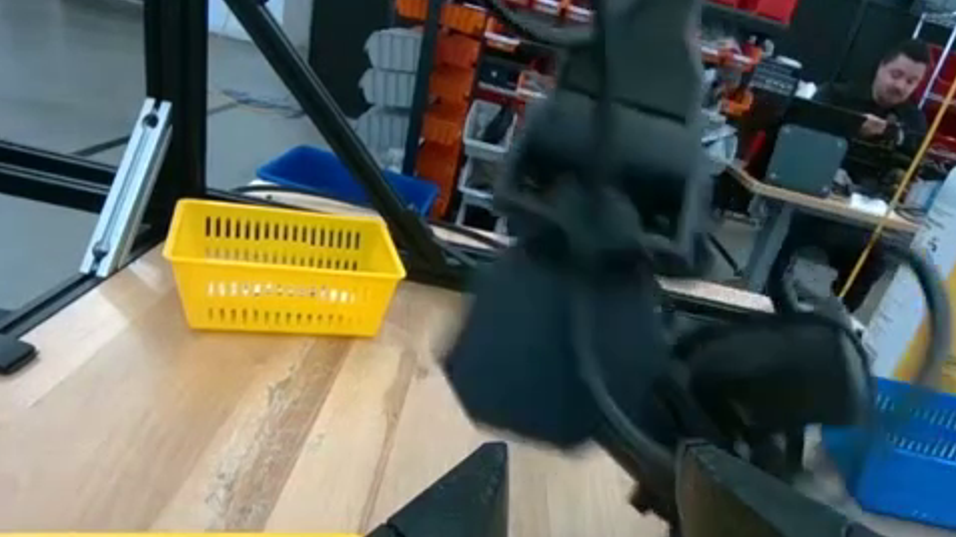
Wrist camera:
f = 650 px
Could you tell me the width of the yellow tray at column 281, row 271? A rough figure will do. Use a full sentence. The yellow tray at column 281, row 271 measures 15 centimetres across.
